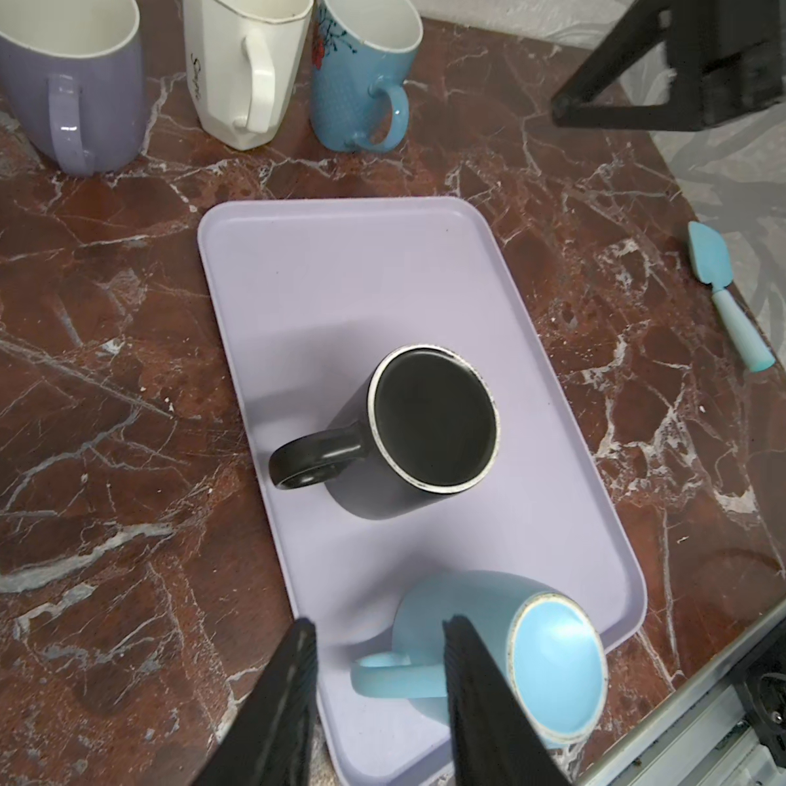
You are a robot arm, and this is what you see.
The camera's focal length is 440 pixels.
If you ran a tape measure from the lens to each object, which of the blue flower mug at (351, 91) or the black mug at (407, 446) would give the smaller reading?
Answer:
the black mug
A gripper starting at the camera moves straight at a fixed speed. Which of the black mug at (407, 446) or the blue flower mug at (351, 91) takes less time to reach?
Answer:
the black mug
